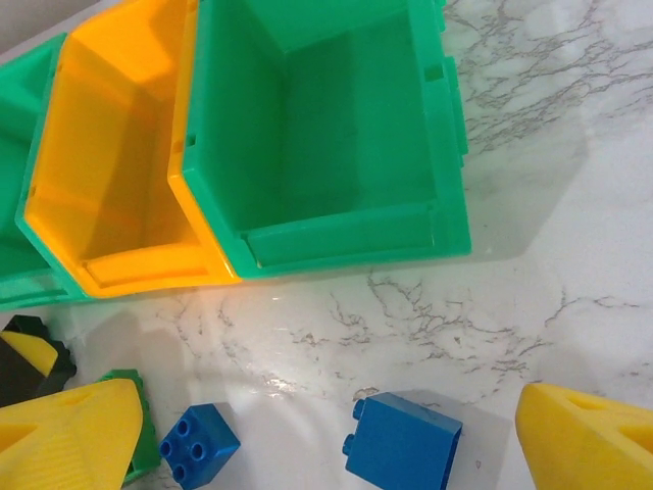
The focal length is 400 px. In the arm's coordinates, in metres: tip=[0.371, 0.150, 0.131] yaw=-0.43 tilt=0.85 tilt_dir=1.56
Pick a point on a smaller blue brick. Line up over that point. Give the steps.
Smaller blue brick: at (199, 444)
Going straight down, the gripper lands at: (431, 393)
Gap right in the image ≈ -0.119 m
Gap up in the image ≈ -0.027 m
Image right, in the arm's axes = (cos(yaw), sin(yaw)) = (cos(-0.43), sin(-0.43)) = (0.909, -0.417)
Image up, in the arm's axes = (-sin(yaw), cos(yaw)) = (0.417, 0.909)
Move = gap right × image right + gap up × image up = -0.119 × (0.909, -0.417) + (-0.027) × (0.417, 0.909) = (-0.119, 0.025) m
New position = tip + move = (0.371, 0.150) + (-0.119, 0.025) = (0.252, 0.175) m
Distance to move = √((-0.119)² + 0.025²) = 0.122 m
Lined up to begin with (within 0.02 m)? 0.122 ≥ 0.02, so no
